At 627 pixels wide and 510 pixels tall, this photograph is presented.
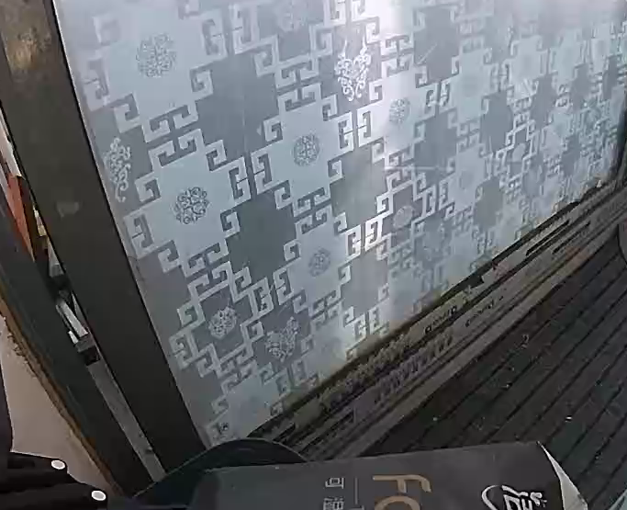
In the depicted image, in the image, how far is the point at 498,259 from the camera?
77.8 cm

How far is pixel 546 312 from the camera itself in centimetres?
87.1

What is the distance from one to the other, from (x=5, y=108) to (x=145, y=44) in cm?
9.8

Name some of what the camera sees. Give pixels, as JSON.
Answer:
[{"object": "patterned frosted glass door", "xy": [339, 96]}]

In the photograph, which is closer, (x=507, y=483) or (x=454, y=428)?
(x=507, y=483)

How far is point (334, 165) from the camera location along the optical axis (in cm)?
49.5

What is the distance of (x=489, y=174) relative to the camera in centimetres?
67.2

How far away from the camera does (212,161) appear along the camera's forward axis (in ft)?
1.348

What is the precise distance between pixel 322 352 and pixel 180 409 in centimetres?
17.7

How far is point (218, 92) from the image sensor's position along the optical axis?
38.9 cm

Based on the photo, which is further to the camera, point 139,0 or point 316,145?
point 316,145

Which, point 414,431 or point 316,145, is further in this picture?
point 414,431

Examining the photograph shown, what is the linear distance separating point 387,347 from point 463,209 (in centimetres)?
19.1

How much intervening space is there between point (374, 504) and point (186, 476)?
0.324 metres

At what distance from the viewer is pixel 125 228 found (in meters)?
0.384

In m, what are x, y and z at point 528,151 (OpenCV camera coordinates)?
(0.281, -0.147, 0.710)

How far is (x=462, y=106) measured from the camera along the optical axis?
1.899ft

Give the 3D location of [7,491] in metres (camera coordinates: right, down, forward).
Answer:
(-0.137, 0.094, 0.203)
